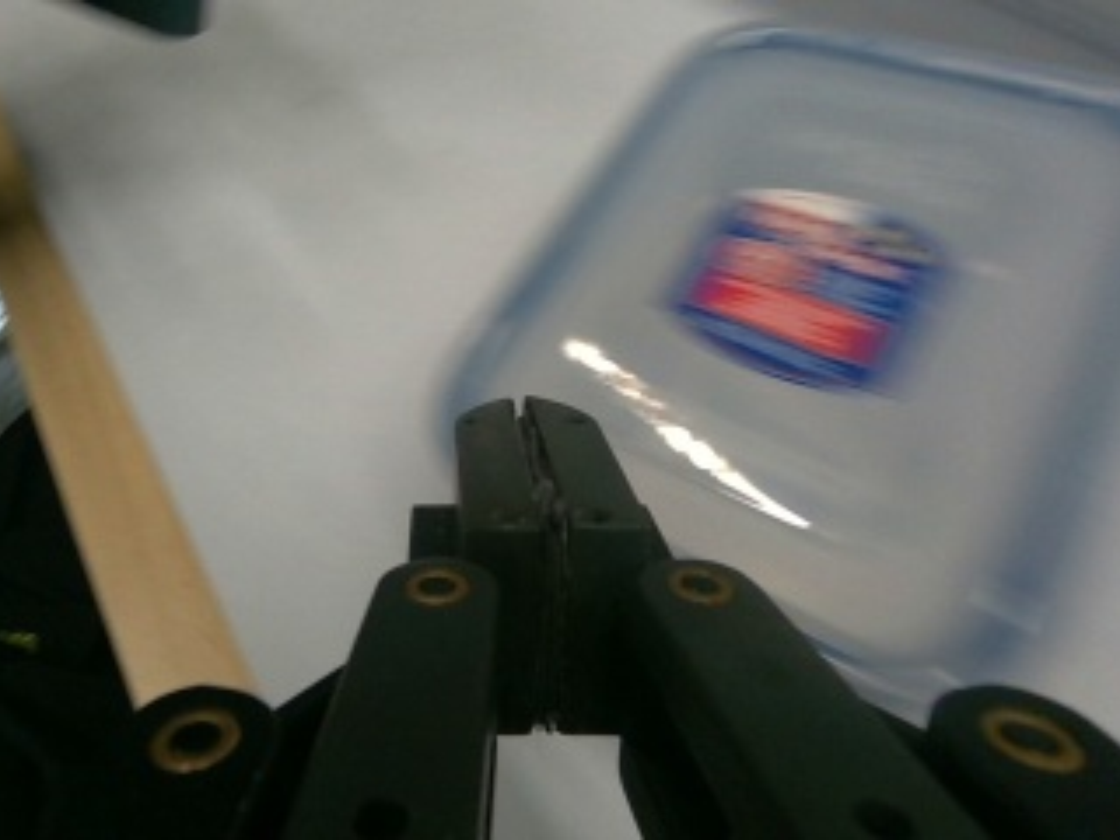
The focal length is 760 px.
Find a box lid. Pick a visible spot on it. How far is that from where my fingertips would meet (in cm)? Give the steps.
Where the fingertips would meet: pixel (514, 463), depth ≈ 11.2 cm
Box lid: pixel (834, 334), depth ≈ 18.2 cm
Ahead = object depth - fingertip depth = 18.2 - 11.2 = 7.0 cm
Right of the fingertips ≈ 8.3 cm
Down from the fingertips ≈ -2.7 cm
Straight-line distance = √(ahead² + right² + down²) = √(7.0² + 8.3² + (-2.7)²) = 11.2 cm
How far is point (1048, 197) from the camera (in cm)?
18.7
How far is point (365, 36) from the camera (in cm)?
27.5
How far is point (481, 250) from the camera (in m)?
0.216
